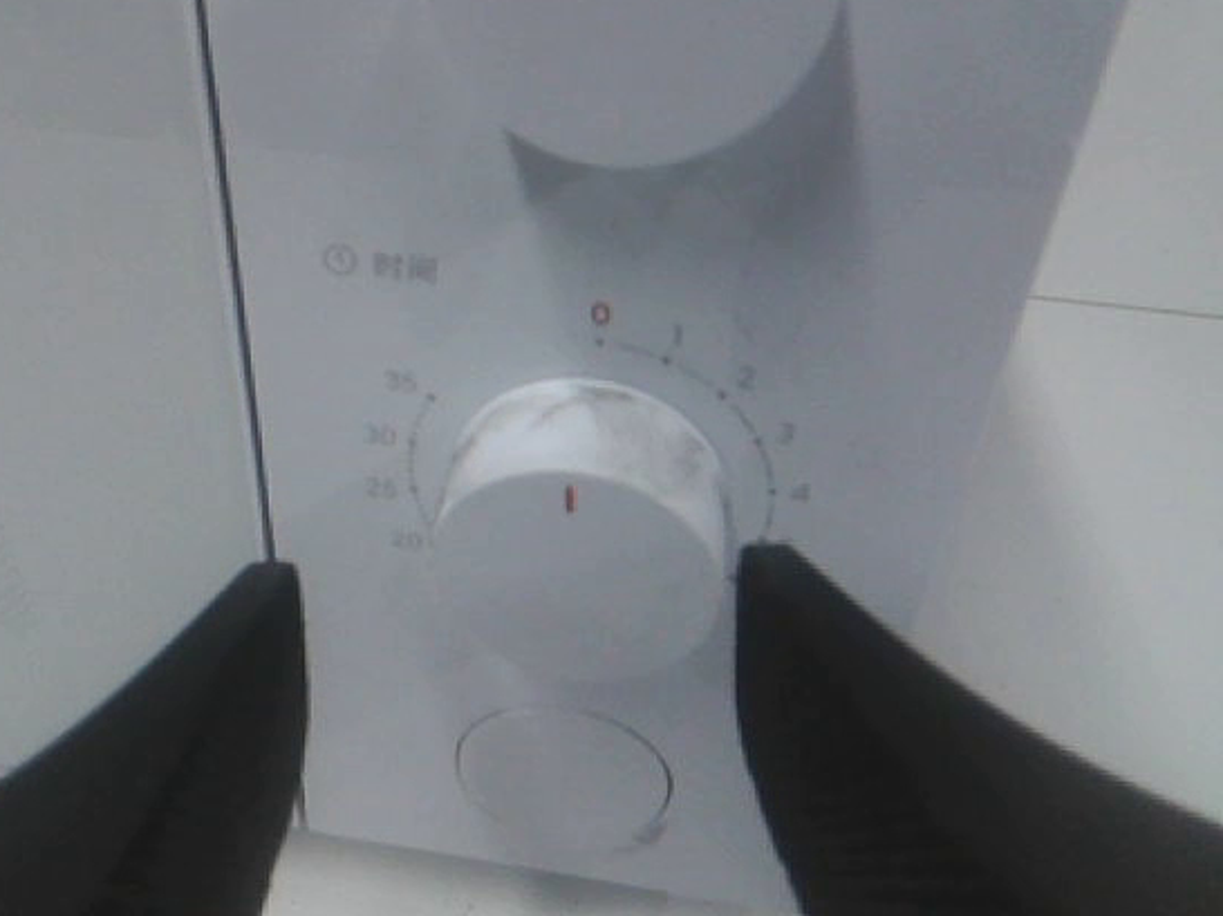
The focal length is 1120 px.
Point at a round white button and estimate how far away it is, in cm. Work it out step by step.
Position in the image: (565, 780)
Edge pixels: (460, 782), (670, 782)
Size in pixels = 670 - 460 = 210 px
Real size ≈ 3.5 cm
Distance = focal length * real size / size in pixels = 1120 * 3.5 / 210 = 18.7 cm
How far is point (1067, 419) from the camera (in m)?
0.356
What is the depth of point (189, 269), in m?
0.139
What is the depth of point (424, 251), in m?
0.131
